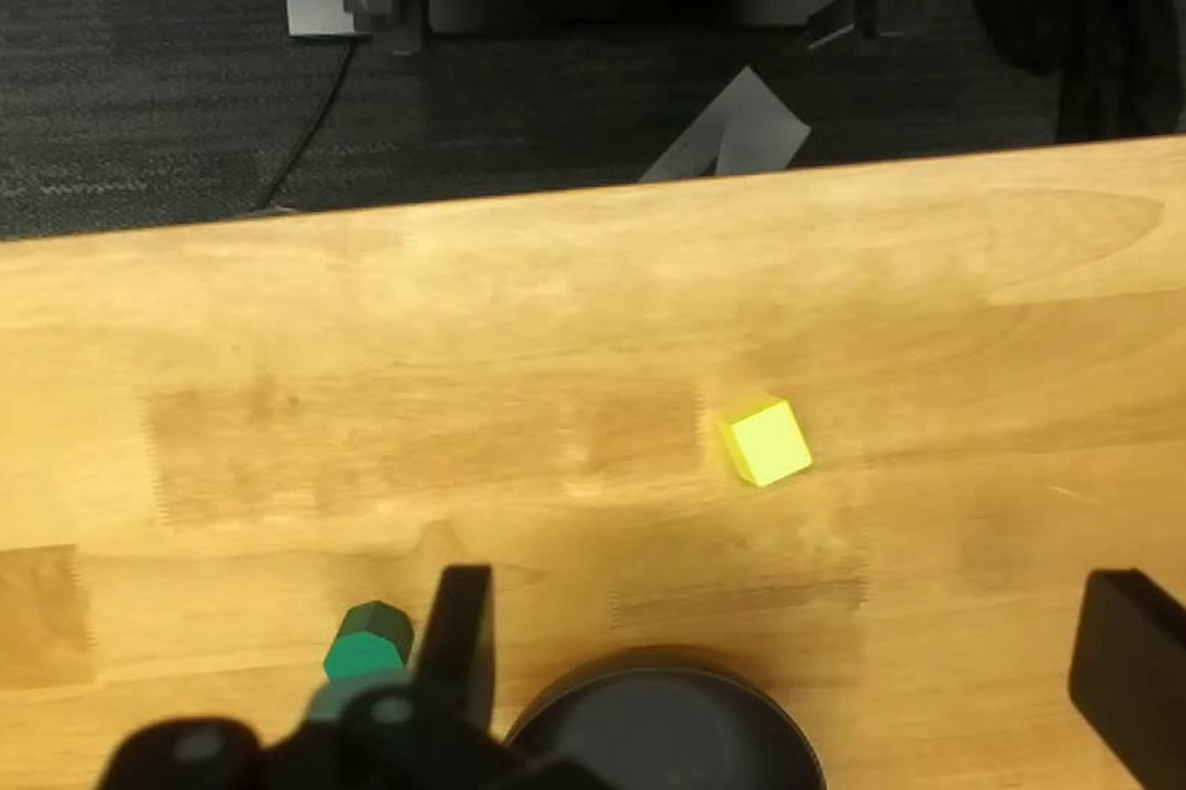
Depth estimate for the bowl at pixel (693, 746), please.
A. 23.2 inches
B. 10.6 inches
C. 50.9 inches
A.

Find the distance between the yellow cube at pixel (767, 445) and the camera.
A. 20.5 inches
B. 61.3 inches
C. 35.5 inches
A.

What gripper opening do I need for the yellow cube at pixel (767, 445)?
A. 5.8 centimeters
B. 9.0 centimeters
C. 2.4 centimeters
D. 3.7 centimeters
D.

